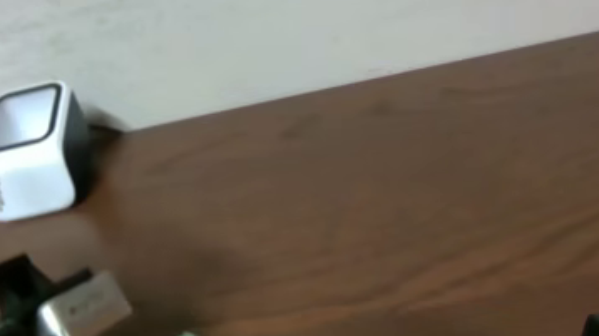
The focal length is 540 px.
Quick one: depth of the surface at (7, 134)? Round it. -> About 20 inches
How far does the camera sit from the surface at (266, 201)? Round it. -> About 18 inches
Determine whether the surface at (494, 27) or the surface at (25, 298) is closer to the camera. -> The surface at (25, 298)
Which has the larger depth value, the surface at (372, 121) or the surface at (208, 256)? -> The surface at (372, 121)
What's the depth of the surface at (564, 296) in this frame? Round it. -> About 12 inches
